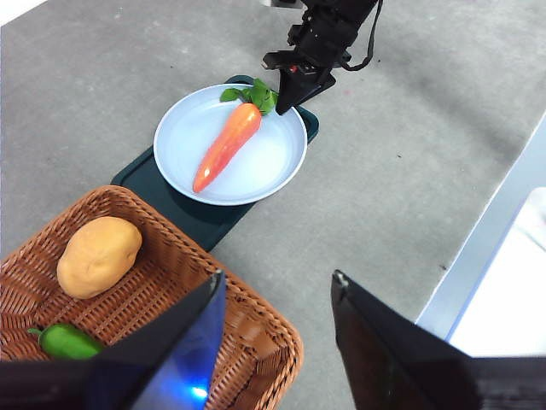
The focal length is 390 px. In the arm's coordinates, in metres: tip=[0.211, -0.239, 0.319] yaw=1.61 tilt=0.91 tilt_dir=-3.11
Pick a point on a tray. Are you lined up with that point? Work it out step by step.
Tray: pixel (163, 192)
Going straight down, the gripper lands at: (281, 384)
Offset right in the image ≈ -0.150 m
Offset up in the image ≈ 0.234 m
Image right, in the arm's axes = (cos(yaw), sin(yaw)) = (cos(1.61), sin(1.61)) = (-0.039, 0.999)
Image up, in the arm's axes = (-sin(yaw), cos(yaw)) = (-0.999, -0.039)
Move = offset right × image right + offset up × image up = -0.150 × (-0.039, 0.999) + 0.234 × (-0.999, -0.039) = (-0.228, -0.159) m
New position = tip + move = (0.211, -0.239) + (-0.228, -0.159) = (-0.017, -0.398) m
Length of the move = √((-0.228)² + (-0.159)²) = 0.278 m
Lined up (within 0.02 m)? 0.278 ≥ 0.02, so no
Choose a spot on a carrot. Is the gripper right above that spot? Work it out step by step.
Carrot: pixel (223, 148)
Going straight down, the gripper lands at: (281, 384)
Offset right in the image ≈ -0.071 m
Offset up in the image ≈ 0.281 m
Image right, in the arm's axes = (cos(yaw), sin(yaw)) = (cos(1.61), sin(1.61)) = (-0.039, 0.999)
Image up, in the arm's axes = (-sin(yaw), cos(yaw)) = (-0.999, -0.039)
Move = offset right × image right + offset up × image up = -0.071 × (-0.039, 0.999) + 0.281 × (-0.999, -0.039) = (-0.278, -0.082) m
New position = tip + move = (0.211, -0.239) + (-0.278, -0.082) = (-0.067, -0.321) m
Length of the move = √((-0.278)² + (-0.082)²) = 0.290 m
Lined up (within 0.02 m)? 0.290 ≥ 0.02, so no
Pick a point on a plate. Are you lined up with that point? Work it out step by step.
Plate: pixel (265, 163)
Going straight down, the gripper lands at: (281, 384)
Offset right in the image ≈ -0.018 m
Offset up in the image ≈ 0.278 m
Image right, in the arm's axes = (cos(yaw), sin(yaw)) = (cos(1.61), sin(1.61)) = (-0.039, 0.999)
Image up, in the arm's axes = (-sin(yaw), cos(yaw)) = (-0.999, -0.039)
Move = offset right × image right + offset up × image up = -0.018 × (-0.039, 0.999) + 0.278 × (-0.999, -0.039) = (-0.277, -0.029) m
New position = tip + move = (0.211, -0.239) + (-0.277, -0.029) = (-0.066, -0.268) m
Length of the move = √((-0.277)² + (-0.029)²) = 0.279 m
Lined up (within 0.02 m)? 0.279 ≥ 0.02, so no
